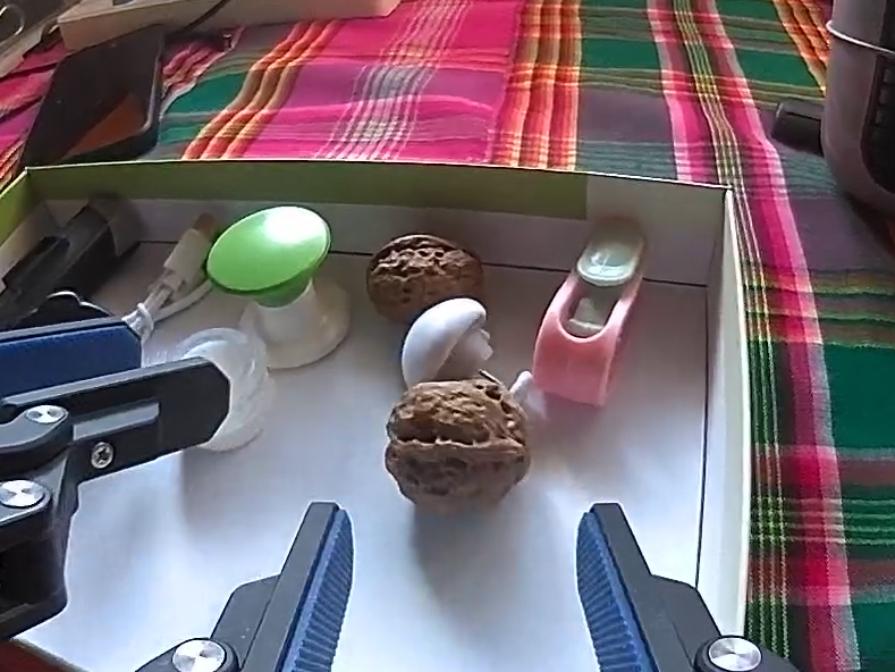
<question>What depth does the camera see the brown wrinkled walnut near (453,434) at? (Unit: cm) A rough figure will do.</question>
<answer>14</answer>
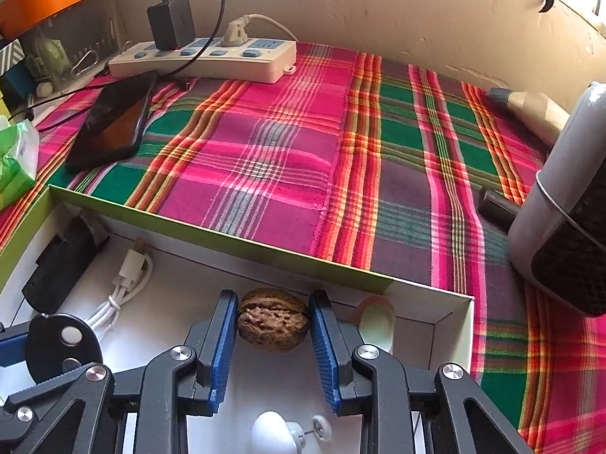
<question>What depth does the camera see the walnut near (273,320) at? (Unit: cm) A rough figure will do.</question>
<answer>10</answer>
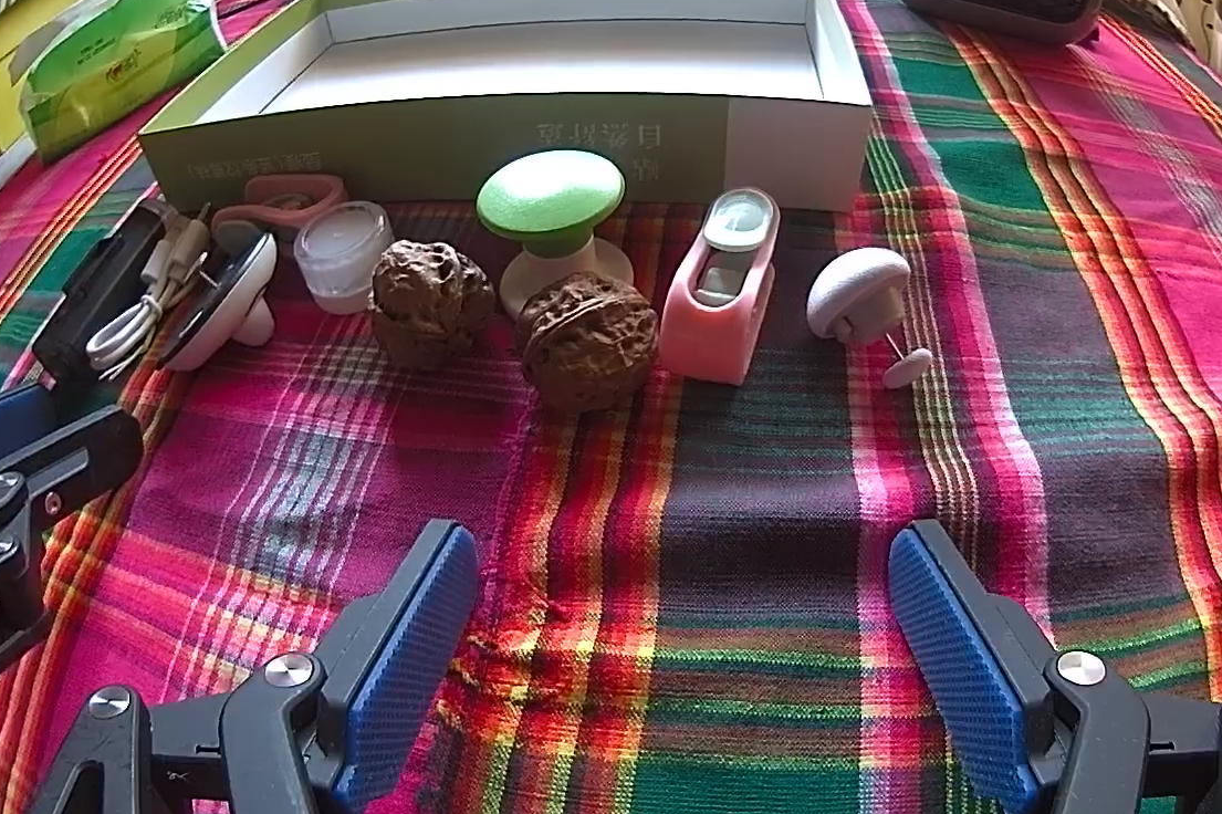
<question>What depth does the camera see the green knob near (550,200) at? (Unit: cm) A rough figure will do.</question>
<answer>14</answer>
